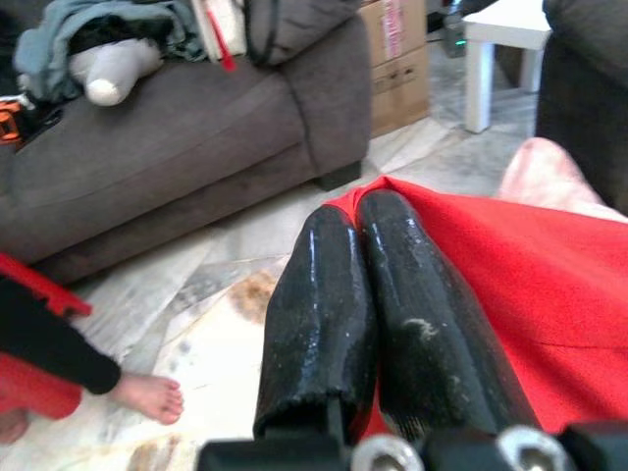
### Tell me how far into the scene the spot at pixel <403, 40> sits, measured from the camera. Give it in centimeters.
114.1

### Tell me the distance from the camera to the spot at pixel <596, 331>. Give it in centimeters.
8.5

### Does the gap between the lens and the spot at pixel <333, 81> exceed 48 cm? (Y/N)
Y

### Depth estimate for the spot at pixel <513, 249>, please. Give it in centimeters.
9.2

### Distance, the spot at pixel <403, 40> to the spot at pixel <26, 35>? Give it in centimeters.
96.3

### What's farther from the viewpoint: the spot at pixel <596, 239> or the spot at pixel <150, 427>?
spot at pixel <150, 427>

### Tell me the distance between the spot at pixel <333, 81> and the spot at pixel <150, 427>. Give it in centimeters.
86.4

